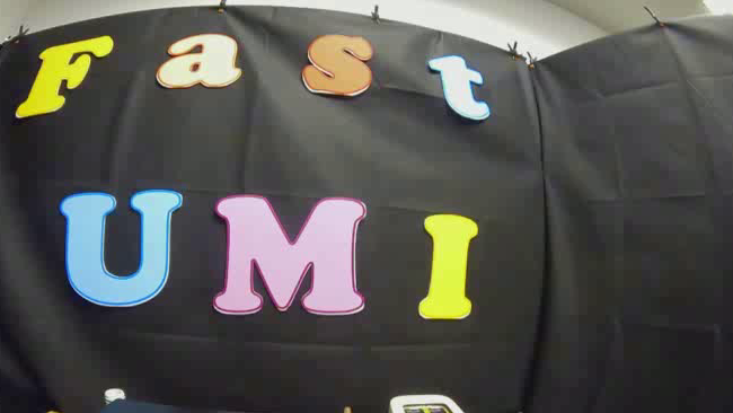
* **farther item, pixel x=94, y=297 vs pixel x=432, y=282:** pixel x=432, y=282
* **camera range to pixel x=42, y=236 (mm):** 664
* **Euclidean distance pixel x=432, y=282 to pixel x=19, y=246 (mm):** 1099
* **farther from viewpoint pixel x=639, y=216 vs pixel x=19, y=246:** pixel x=639, y=216
* **pixel x=232, y=135 range from camera (mm):** 867
* **depth at pixel x=195, y=147 (mm):** 836
